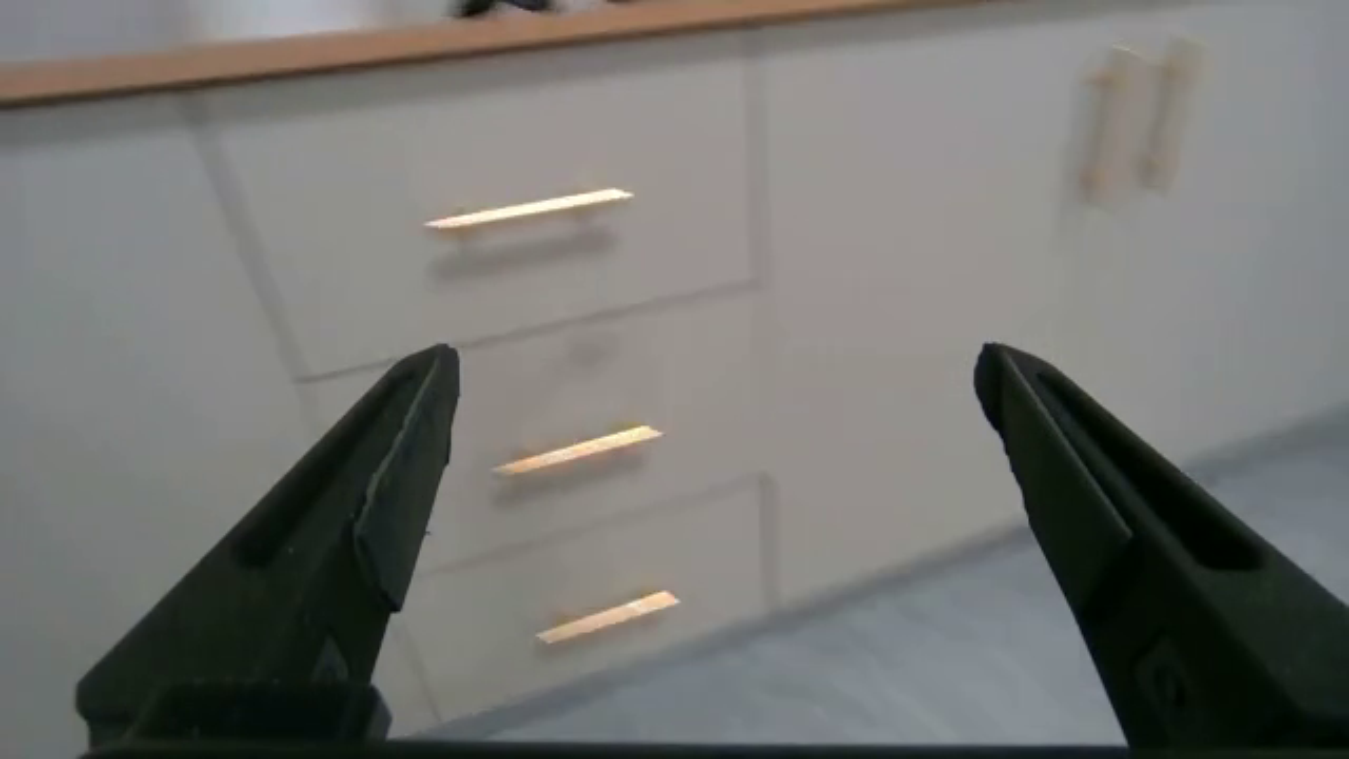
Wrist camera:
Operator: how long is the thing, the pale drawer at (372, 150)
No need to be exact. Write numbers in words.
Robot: Thirty-six centimetres.
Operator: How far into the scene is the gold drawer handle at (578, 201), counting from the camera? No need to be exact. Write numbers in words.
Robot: Fifty-two centimetres.
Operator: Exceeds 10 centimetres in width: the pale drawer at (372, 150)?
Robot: Yes.
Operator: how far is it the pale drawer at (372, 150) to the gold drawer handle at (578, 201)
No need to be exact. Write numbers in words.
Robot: Fifteen centimetres.
